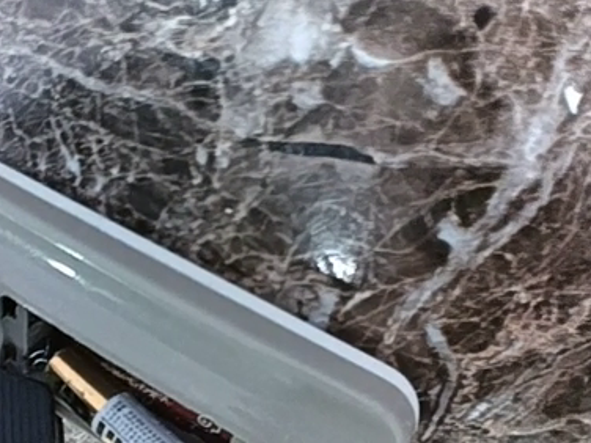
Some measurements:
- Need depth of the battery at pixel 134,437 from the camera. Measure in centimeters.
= 8.8
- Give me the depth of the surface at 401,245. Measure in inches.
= 3.4
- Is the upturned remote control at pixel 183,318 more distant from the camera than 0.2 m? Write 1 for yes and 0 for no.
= 0
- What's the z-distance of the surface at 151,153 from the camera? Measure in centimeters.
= 9.4
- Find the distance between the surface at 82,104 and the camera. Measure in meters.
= 0.095
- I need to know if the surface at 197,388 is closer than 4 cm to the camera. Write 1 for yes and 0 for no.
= 0
